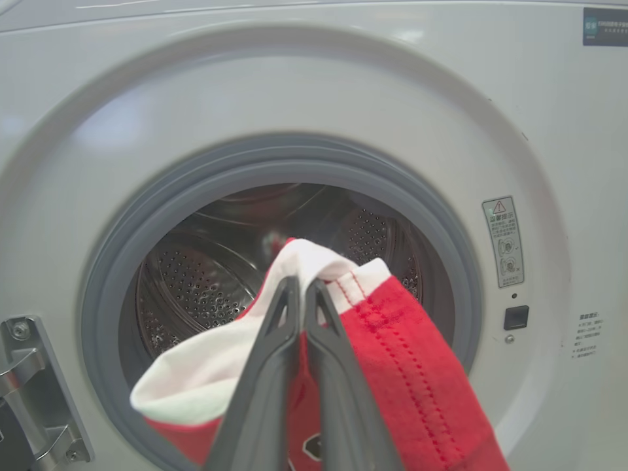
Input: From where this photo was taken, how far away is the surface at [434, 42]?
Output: ~19.4 cm.
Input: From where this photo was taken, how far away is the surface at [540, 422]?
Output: ~30.0 cm.
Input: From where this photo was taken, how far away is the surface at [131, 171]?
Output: ~20.1 cm.
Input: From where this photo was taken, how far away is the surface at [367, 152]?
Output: ~22.1 cm.
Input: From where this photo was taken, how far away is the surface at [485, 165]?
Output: ~23.2 cm.
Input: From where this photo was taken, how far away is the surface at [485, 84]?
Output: ~20.5 cm.
